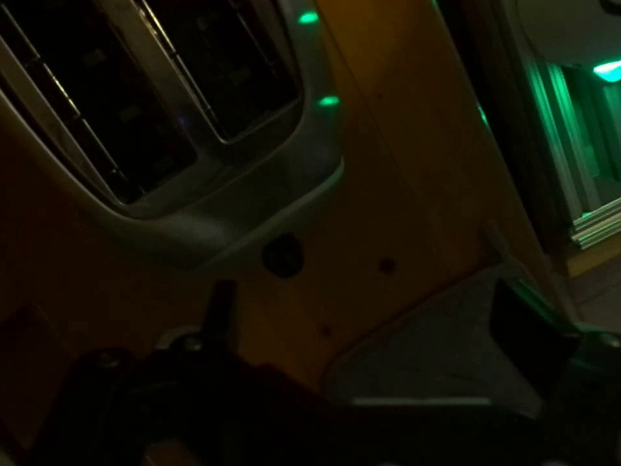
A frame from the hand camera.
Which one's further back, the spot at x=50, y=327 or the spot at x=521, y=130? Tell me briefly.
The spot at x=521, y=130, it's more distant.

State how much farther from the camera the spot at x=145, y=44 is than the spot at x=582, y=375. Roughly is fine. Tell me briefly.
Estimated 9 cm.

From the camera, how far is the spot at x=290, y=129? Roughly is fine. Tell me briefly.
Looks like 20 cm.

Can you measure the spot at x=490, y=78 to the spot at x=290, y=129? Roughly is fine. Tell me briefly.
Looks like 39 cm.

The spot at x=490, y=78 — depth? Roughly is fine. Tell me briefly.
51 cm, roughly.

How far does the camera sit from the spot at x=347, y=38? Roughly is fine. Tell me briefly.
Approximately 36 cm.

